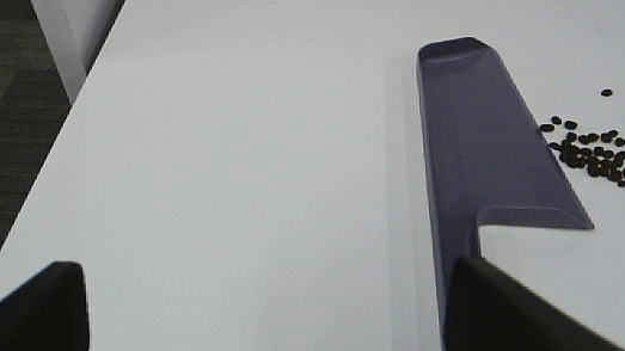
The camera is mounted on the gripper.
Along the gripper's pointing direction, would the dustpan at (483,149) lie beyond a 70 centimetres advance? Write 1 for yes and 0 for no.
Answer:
0
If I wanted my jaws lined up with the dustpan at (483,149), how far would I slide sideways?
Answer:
183 millimetres right
